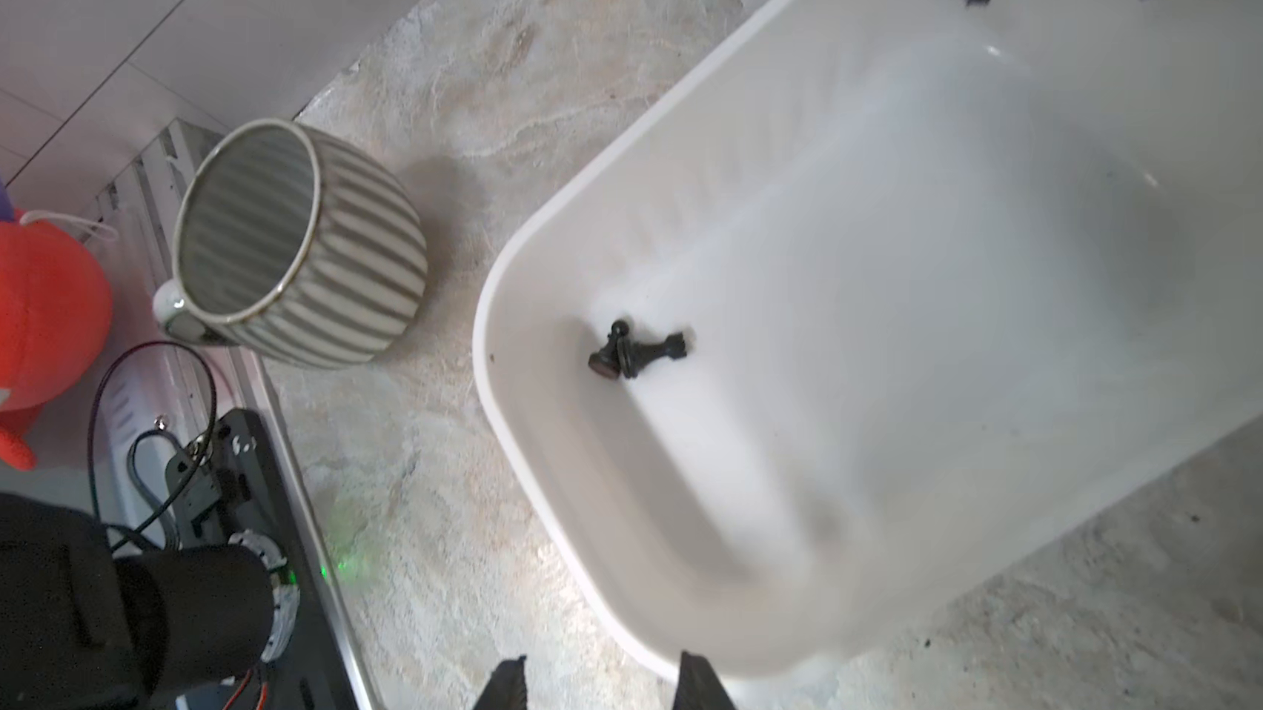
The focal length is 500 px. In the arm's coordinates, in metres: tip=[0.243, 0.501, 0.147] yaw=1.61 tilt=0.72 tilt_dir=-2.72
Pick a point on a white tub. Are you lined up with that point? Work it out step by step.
White tub: pixel (523, 417)
Going straight down, the gripper lands at: (685, 588)
Gap right in the image ~ -0.049 m
Gap up in the image ~ 0.061 m
Image right, in the arm's axes = (cos(yaw), sin(yaw)) = (cos(1.61), sin(1.61)) = (-0.039, 0.999)
Image up, in the arm's axes = (-sin(yaw), cos(yaw)) = (-0.999, -0.039)
Move = gap right * image right + gap up * image up = -0.049 * (-0.039, 0.999) + 0.061 * (-0.999, -0.039) = (-0.059, -0.051) m
Target = tip + move = (0.243, 0.501) + (-0.059, -0.051) = (0.184, 0.450) m
Distance to move = sqrt((-0.059)**2 + (-0.051)**2) = 0.078 m
Lined up (within 0.02 m)? 0.078 >= 0.02, so no
